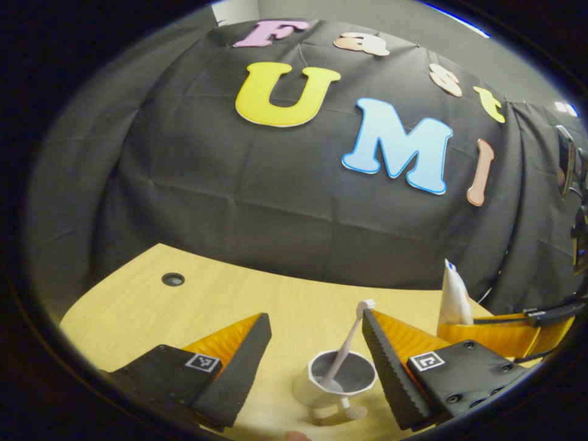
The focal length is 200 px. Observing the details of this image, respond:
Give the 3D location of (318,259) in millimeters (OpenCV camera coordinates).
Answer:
(79, 146, 634)

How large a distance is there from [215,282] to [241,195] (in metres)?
0.301

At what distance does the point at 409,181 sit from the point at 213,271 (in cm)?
69.5

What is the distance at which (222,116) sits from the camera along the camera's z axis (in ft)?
1.742

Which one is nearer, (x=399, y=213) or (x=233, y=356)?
(x=233, y=356)

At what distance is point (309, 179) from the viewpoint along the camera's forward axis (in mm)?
578

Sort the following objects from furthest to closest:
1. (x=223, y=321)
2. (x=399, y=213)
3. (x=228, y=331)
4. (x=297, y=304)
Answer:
(x=399, y=213) → (x=297, y=304) → (x=223, y=321) → (x=228, y=331)

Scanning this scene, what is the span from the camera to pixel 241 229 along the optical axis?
0.613 meters

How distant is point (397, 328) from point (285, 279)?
48.8cm

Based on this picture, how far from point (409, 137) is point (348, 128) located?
22.7cm

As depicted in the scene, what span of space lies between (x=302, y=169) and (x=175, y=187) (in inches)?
17.13

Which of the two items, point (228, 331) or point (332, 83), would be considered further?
point (332, 83)

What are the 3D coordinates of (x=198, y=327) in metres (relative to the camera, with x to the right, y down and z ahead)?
(-0.189, 0.227, 0.291)

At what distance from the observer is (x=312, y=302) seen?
18.13 inches

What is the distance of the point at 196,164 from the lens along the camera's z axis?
0.563 meters

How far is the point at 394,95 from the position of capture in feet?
1.673

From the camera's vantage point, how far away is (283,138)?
554 millimetres

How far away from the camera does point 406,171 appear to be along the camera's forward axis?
570 mm

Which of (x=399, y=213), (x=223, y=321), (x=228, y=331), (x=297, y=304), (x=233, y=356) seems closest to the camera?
(x=233, y=356)

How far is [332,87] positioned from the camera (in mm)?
514

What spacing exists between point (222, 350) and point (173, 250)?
59.3 centimetres

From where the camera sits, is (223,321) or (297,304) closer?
(223,321)

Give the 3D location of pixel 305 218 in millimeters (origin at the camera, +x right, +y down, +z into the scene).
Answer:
(37, -8, 606)
